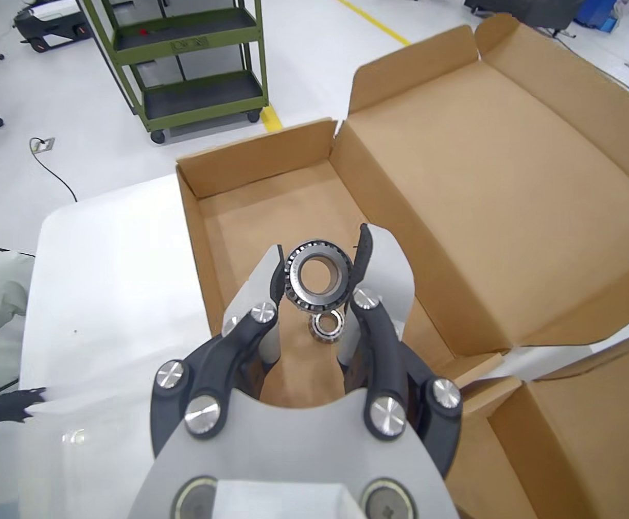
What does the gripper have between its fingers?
A metal roller bearing
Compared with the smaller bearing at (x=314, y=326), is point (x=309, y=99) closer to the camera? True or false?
False.
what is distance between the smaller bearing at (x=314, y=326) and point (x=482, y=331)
Roughly 5.6 in.
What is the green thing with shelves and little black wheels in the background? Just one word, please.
Cart
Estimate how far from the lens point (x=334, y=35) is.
Roughly 66.9 in.
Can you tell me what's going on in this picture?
A robot gripper holds a metal bearing over an open cardboard box with another bearing below it, next to a white table in a workspace with a green cart.
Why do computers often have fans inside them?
Fans move air through the computer to keep its parts from overheating.
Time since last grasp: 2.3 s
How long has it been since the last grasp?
It has been 2.3 seconds since the last grasp.
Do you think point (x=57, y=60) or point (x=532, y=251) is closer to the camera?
Point (x=532, y=251).
